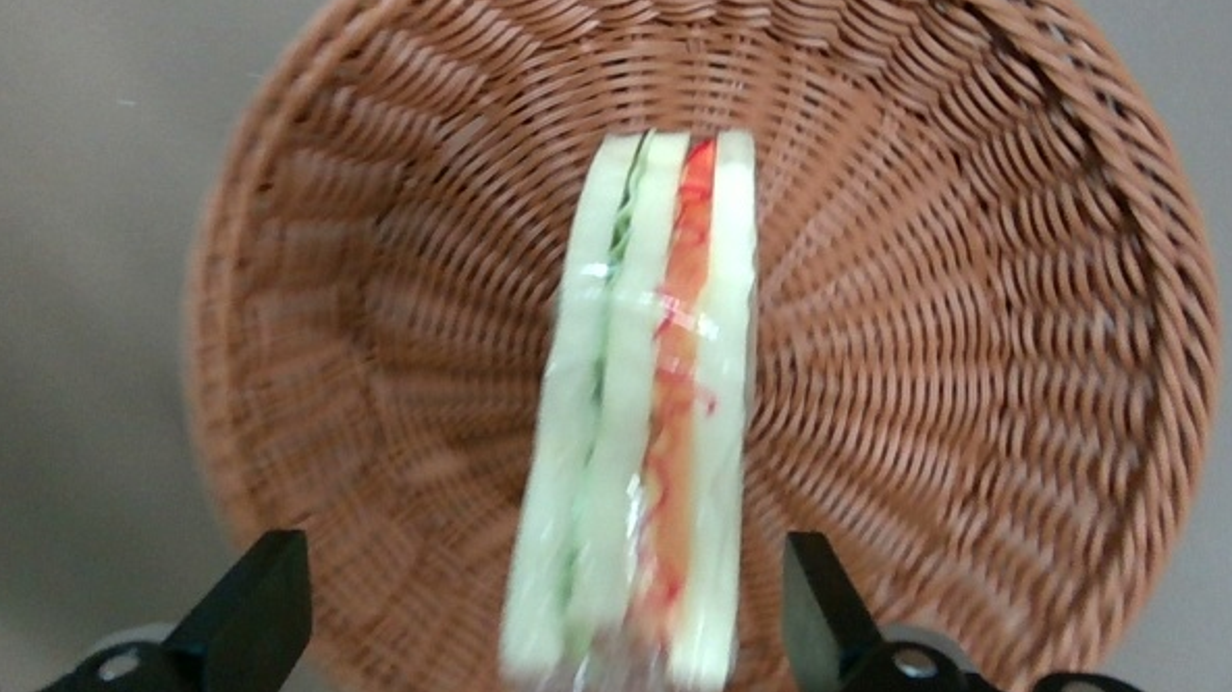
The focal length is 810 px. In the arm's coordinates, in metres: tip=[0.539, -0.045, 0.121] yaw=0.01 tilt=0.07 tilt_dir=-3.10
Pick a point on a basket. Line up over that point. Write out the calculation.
Basket: at (987, 296)
Where the gripper would land: (561, 509)
Error right in the image ≈ 0.128 m
Error up in the image ≈ 0.031 m
Image right, in the arm's axes = (cos(yaw), sin(yaw)) = (cos(0.01), sin(0.01)) = (1.000, 0.010)
Image up, in the arm's axes = (-sin(yaw), cos(yaw)) = (-0.010, 1.000)
Move = error right * image right + error up * image up = 0.128 * (1.000, 0.010) + 0.031 * (-0.010, 1.000) = (0.128, 0.032) m
Target = tip + move = (0.539, -0.045) + (0.128, 0.032) = (0.667, -0.013) m
Length of the move = sqrt(0.128^2 + 0.032^2) = 0.132 m
Lined up before the move (within 0.02 m)? 0.132 >= 0.02, so no
